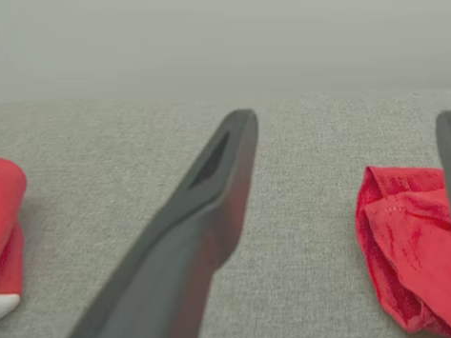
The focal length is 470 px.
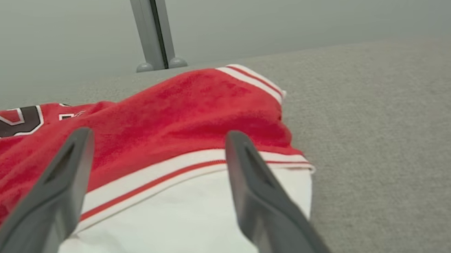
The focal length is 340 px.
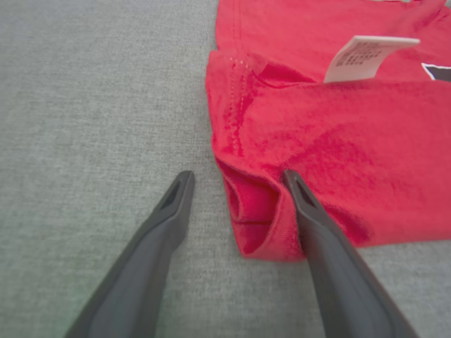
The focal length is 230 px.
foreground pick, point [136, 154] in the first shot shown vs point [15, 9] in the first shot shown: Point [136, 154] in the first shot shown
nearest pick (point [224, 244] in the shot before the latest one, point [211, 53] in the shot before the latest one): Point [224, 244] in the shot before the latest one
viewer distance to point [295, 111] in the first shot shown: 0.375m
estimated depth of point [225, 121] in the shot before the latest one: 0.212m
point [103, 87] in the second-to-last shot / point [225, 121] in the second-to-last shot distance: 0.222m
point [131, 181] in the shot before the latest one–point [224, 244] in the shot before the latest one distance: 0.067m
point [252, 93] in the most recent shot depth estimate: 0.117m
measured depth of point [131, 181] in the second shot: 0.194m
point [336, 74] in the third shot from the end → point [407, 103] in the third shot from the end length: 0.350m
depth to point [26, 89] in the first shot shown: 0.822m
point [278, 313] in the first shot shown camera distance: 0.232m
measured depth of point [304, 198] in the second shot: 0.183m
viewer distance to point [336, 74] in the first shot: 0.698m
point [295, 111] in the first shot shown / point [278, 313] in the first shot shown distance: 0.184m
